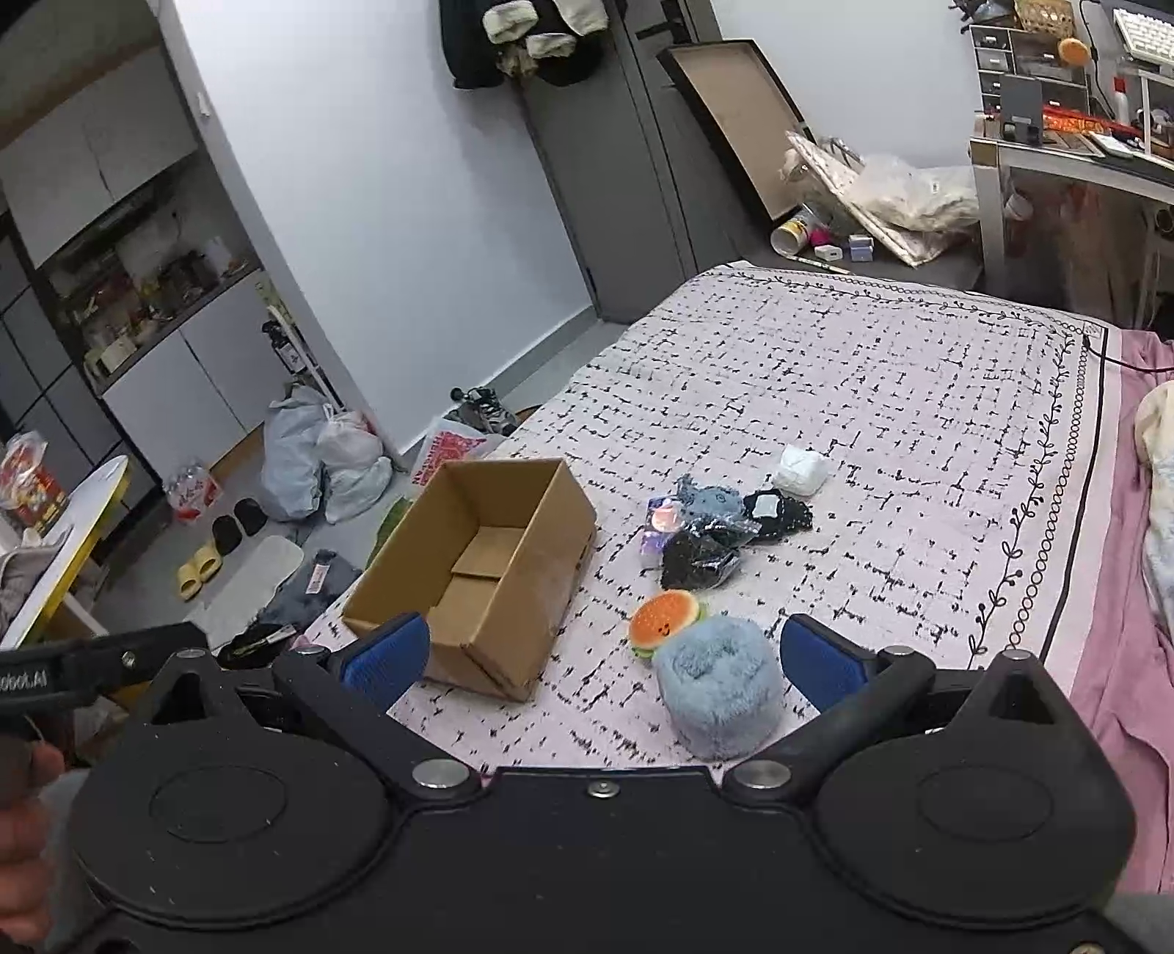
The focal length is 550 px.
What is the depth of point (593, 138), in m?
1.417
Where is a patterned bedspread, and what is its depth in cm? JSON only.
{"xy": [918, 412], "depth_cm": 49.3}
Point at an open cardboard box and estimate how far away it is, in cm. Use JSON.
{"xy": [478, 580], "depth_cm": 53.7}
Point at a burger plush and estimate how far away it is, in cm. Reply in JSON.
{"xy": [665, 621], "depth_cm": 39.3}
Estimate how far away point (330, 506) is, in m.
1.515
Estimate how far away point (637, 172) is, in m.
1.425
